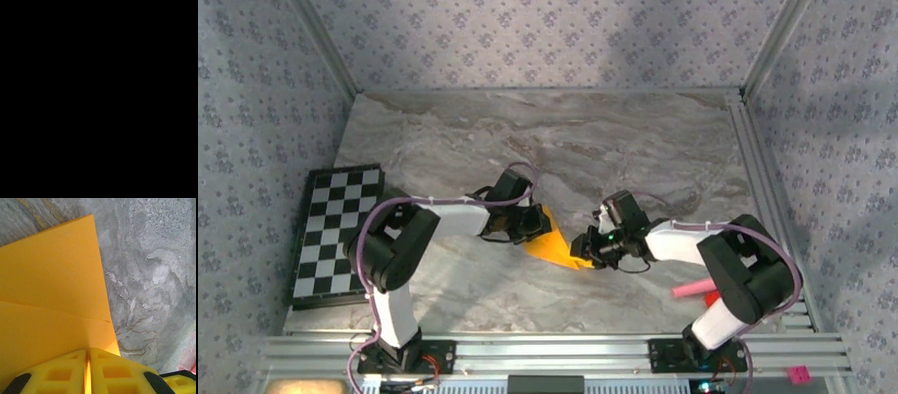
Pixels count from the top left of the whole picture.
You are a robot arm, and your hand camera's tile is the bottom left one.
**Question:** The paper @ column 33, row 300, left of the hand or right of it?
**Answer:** Left.

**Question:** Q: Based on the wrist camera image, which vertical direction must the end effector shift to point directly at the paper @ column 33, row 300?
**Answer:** Up.

